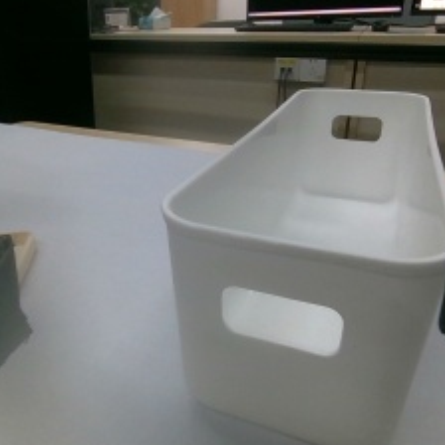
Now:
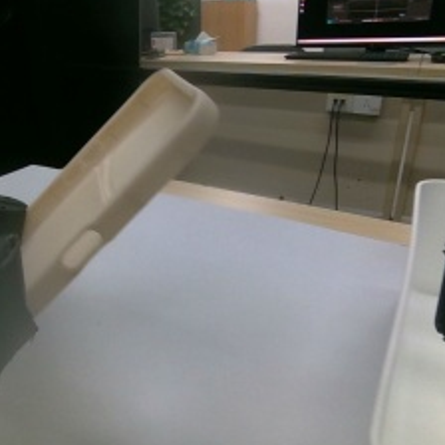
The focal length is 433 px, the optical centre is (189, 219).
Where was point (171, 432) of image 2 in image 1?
[67, 293]
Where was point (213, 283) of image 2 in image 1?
[128, 196]
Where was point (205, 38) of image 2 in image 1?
[158, 14]
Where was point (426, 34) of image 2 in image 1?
[368, 5]
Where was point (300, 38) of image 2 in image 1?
[251, 11]
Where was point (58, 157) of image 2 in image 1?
hidden
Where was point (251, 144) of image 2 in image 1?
[205, 115]
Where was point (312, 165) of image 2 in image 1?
hidden
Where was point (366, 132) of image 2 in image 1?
hidden
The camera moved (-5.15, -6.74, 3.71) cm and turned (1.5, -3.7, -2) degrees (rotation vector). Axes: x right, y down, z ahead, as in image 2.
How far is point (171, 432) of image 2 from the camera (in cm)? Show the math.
In image 1: (67, 293)
Lens distortion: small
Without the rotation = (67, 293) rotated by (-1.5, 3.7, 2) degrees = (94, 300)
Shift in y = 300 - 432 = -132 px
Pixels from centre = 300 - 219 = 81 px
Depth = (focal length * move down - pixels from centre * move ahead) / shift = (433 * (-6.74) - 81 * 3.71) / (-132) = (-2918.42 - 300.51) / (-132) = -3218.93 / (-132) = 24.4 cm
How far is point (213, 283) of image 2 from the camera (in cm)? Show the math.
In image 1: (128, 196)
Lens distortion: small
Without the rotation = (128, 196) rotated by (-1.5, 3.7, 2) degrees = (157, 206)
Shift in y = 206 - 283 = -77 px
Pixels from centre = 206 - 219 = -13 px
Depth = (focal length * move down - pixels from centre * move ahead) / shift = (433 * (-6.74) - (-13) * 3.71) / (-77) = (-2918.42 - (-48.23)) / (-77) = -2870.19 / (-77) = 37.3 cm
